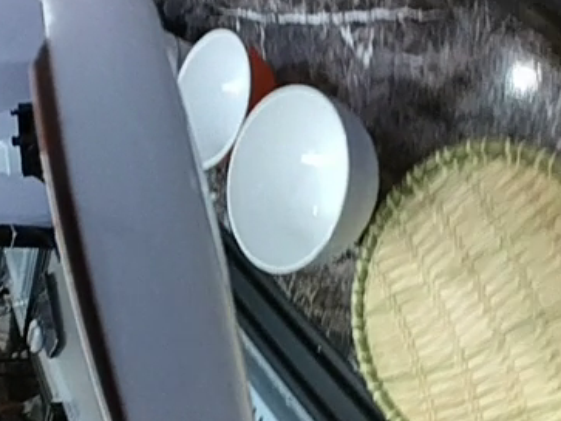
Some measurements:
Less than 0.2 meters between the lens and pixel (520, 20)? -> no
Less than 0.21 meters between the lens and pixel (367, 284)? -> no
Less than 0.68 meters between the lens and pixel (447, 254)? -> yes
Less than 0.5 meters between the lens and pixel (461, 192)? -> yes
Less than 0.2 meters between the lens and pixel (453, 17)? -> no
Less than 0.48 meters between the lens and pixel (516, 188)? -> yes
Can you tell how far pixel (186, 19) is from the camera? Roughly is fine. -> 0.58 meters
